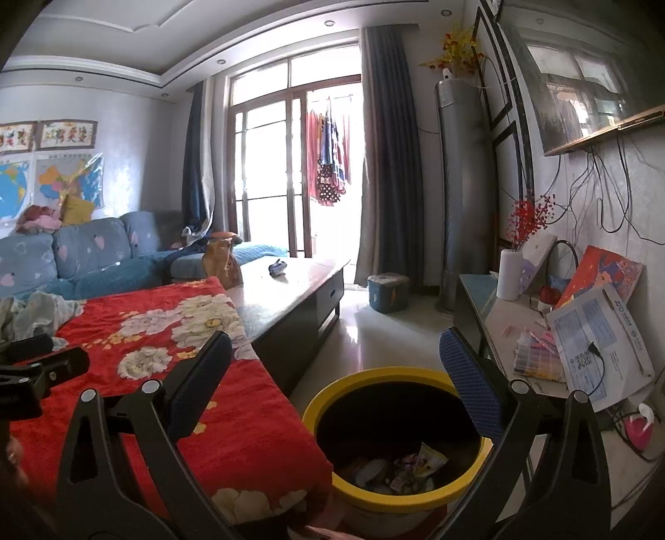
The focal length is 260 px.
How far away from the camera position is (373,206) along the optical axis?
2.085m

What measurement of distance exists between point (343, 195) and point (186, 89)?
2735 mm

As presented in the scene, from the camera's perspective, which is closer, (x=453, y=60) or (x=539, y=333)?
(x=539, y=333)

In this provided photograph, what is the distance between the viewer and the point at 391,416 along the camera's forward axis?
0.398 metres

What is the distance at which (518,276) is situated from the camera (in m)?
0.834

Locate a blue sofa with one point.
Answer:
[83, 257]

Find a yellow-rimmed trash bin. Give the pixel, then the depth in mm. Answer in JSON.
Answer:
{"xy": [399, 436], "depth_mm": 397}

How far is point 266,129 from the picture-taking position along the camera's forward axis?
8.570 feet

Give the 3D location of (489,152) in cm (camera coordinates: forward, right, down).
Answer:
(152.7, 117.7, -84.0)

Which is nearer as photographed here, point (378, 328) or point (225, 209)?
point (378, 328)

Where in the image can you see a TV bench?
[520,332]

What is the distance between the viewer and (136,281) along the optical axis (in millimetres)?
1696

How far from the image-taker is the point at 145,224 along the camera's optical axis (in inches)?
97.51

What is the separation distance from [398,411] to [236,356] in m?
0.296

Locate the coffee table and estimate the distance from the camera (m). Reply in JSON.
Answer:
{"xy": [291, 299], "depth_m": 1.073}

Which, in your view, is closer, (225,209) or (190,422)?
(190,422)

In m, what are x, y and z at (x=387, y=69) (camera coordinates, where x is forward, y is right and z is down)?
(1.750, 0.488, -1.728)

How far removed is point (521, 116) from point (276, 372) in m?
1.749

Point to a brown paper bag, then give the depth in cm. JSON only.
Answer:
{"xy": [220, 263], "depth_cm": 117.1}

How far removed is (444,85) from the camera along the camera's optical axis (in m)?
1.441

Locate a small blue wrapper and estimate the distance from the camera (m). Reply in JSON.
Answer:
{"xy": [277, 268], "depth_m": 1.457}

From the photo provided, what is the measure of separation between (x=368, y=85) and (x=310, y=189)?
1.317 metres

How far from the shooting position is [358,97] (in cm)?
243.5
